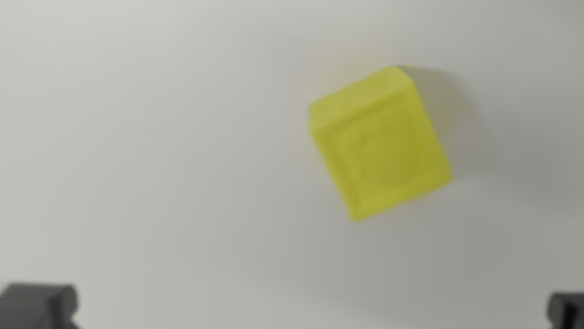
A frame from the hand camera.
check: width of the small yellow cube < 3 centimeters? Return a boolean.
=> False
